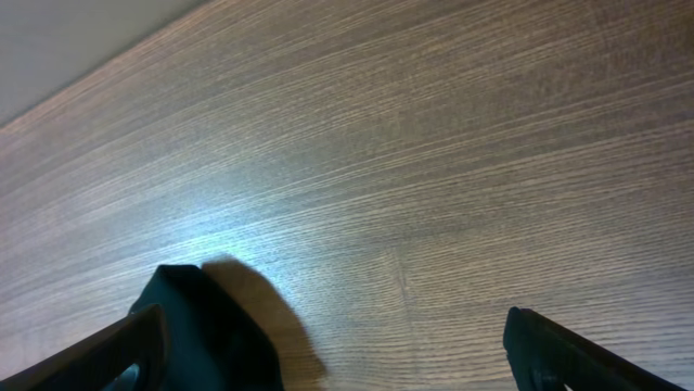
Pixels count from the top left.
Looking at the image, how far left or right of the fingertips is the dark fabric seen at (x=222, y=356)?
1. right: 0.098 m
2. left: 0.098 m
2
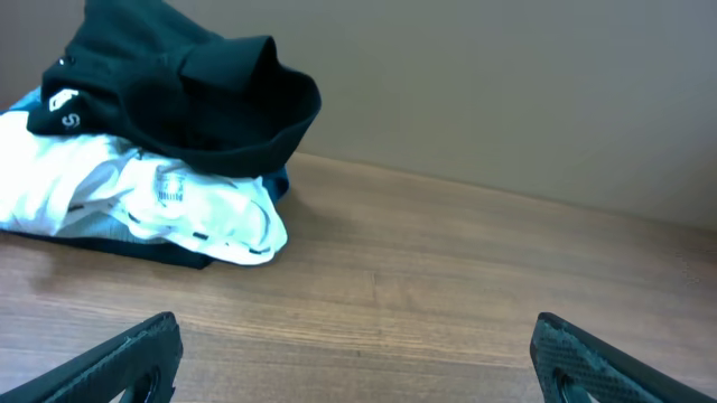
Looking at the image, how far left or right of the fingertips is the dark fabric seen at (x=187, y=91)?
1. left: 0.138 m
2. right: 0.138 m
1
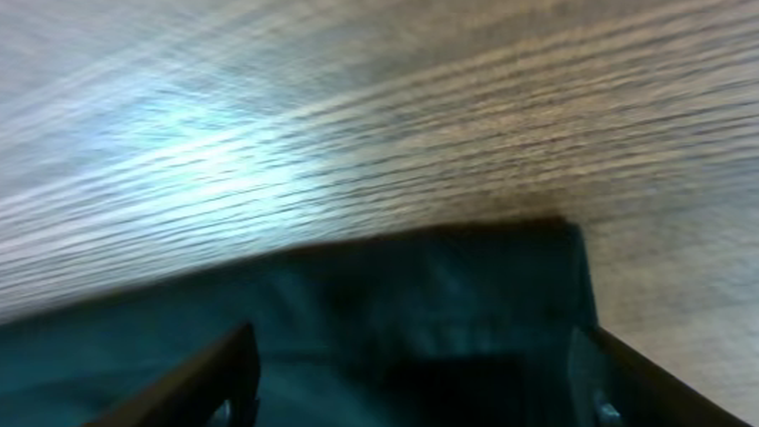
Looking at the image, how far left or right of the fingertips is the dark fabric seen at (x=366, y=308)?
left: 0.014 m
